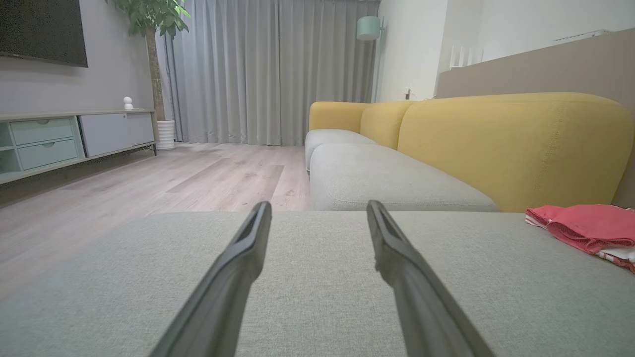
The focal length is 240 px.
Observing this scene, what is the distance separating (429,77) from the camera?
188.8 cm

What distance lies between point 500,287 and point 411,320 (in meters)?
0.309

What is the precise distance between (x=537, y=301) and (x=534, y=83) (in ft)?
3.759

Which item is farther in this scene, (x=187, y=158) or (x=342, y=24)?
(x=342, y=24)

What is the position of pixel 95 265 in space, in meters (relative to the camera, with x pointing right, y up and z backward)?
(-0.306, -0.105, -0.321)

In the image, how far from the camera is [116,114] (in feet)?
6.704

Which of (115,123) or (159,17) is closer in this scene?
(115,123)

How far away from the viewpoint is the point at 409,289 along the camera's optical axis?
0.069m

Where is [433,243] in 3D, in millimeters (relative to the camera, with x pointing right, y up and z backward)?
(181, -86, -376)

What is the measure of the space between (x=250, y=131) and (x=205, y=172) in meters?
1.720

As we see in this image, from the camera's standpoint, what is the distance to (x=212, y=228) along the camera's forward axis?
0.419m

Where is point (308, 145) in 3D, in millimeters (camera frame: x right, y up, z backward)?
(-78, 372, -2062)

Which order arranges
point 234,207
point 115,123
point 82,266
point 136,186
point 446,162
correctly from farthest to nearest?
point 115,123 → point 136,186 → point 234,207 → point 446,162 → point 82,266

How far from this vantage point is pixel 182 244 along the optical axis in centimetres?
36.6

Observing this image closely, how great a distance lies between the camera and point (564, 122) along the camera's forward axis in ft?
2.038

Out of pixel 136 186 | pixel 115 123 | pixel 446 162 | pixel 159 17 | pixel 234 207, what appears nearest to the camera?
pixel 446 162

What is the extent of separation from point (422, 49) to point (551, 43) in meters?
0.999

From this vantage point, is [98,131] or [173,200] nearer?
[173,200]

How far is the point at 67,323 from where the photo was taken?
22.7cm

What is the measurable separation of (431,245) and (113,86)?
3.245 meters

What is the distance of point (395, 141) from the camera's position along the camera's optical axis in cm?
176.1

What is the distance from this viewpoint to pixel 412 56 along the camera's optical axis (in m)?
2.198

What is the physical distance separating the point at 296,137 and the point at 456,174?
2962 mm
